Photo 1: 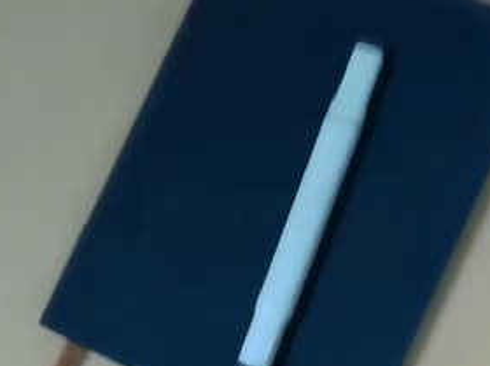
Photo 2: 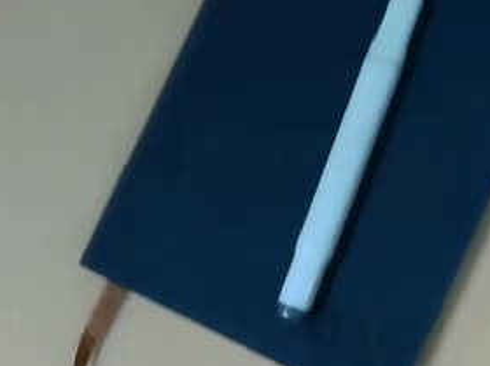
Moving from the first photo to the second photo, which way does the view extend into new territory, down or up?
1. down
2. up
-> 1.
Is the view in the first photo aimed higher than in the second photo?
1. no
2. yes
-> 2.
